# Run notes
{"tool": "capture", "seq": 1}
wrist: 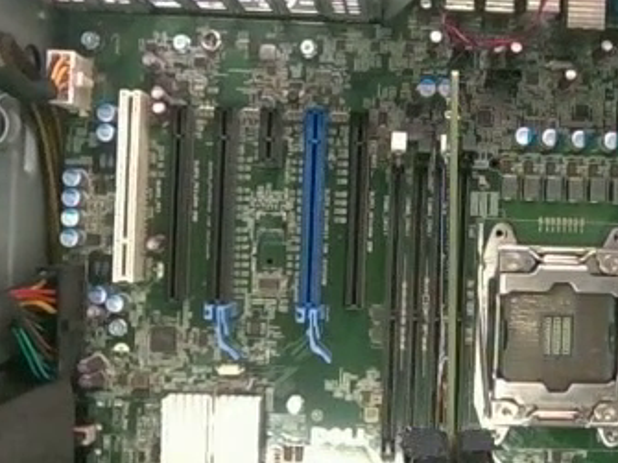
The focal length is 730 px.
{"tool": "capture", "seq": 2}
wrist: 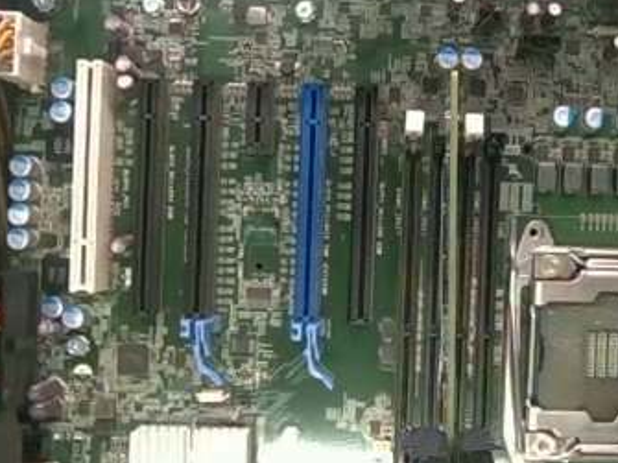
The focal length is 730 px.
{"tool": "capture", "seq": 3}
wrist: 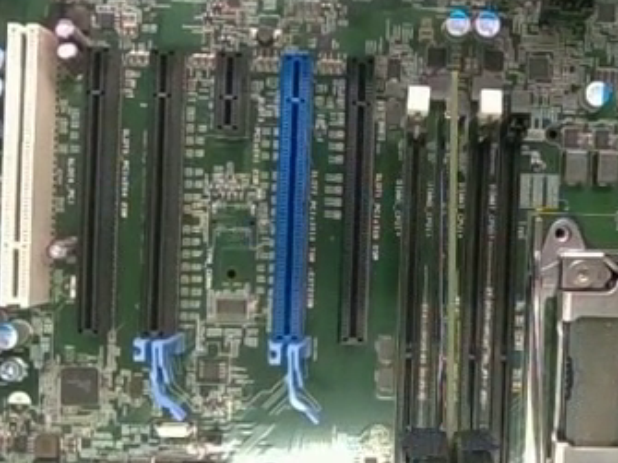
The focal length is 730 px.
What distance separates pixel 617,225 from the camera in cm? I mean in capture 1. 32.4 cm
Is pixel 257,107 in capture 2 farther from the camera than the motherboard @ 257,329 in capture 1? no
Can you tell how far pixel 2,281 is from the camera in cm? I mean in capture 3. 23.5 cm
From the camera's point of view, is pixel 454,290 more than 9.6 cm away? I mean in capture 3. yes
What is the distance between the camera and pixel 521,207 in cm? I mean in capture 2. 27.6 cm
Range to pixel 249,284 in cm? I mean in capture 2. 28.9 cm
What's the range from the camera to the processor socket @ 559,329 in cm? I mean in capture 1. 32.5 cm
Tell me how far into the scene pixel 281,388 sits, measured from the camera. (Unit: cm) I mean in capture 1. 34.3 cm
